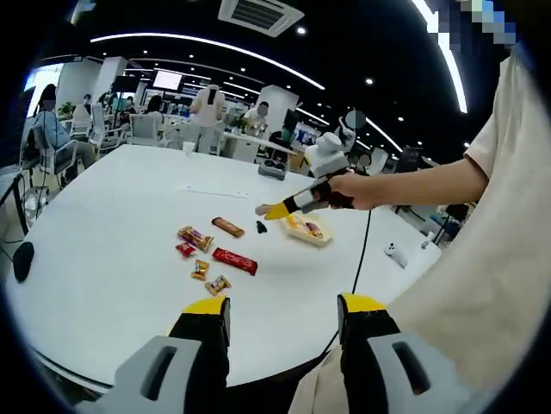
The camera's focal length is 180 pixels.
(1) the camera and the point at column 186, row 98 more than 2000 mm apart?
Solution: Yes.
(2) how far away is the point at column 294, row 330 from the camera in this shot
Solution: About 263 mm.
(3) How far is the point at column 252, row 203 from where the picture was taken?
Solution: About 661 mm.
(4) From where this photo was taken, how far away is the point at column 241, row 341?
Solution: About 217 mm.
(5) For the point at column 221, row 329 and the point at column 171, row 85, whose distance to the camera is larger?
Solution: The point at column 171, row 85.
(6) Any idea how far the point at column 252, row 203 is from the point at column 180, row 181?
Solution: About 293 mm.
